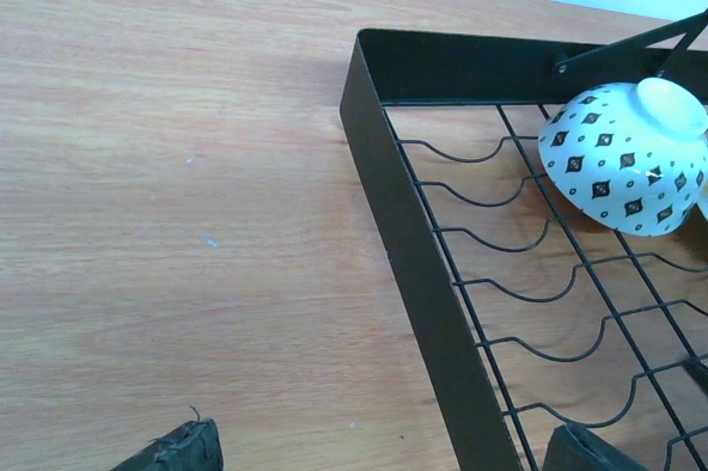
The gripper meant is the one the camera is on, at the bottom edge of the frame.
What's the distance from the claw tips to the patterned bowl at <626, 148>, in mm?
262
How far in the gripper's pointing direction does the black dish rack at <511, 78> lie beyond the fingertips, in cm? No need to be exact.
28
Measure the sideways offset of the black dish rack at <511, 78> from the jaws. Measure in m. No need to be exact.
0.09 to the right
